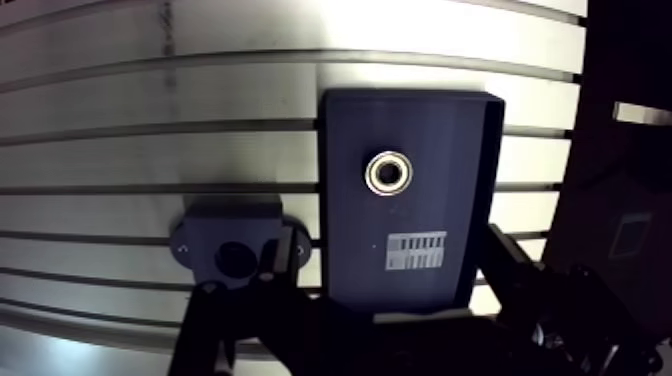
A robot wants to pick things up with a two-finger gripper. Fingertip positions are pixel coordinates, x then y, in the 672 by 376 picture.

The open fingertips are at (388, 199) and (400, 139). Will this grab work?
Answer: Yes

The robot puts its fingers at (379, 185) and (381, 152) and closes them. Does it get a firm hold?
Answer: No

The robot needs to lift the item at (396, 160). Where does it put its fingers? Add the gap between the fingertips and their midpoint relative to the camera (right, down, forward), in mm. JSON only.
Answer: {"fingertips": [[351, 189], [418, 151]], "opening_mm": 57, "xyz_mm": [47, -16, 280]}

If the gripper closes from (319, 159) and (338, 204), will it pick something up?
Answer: No

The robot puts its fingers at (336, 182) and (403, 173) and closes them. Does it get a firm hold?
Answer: No

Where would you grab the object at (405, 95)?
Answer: [[310, 176], [347, 174]]

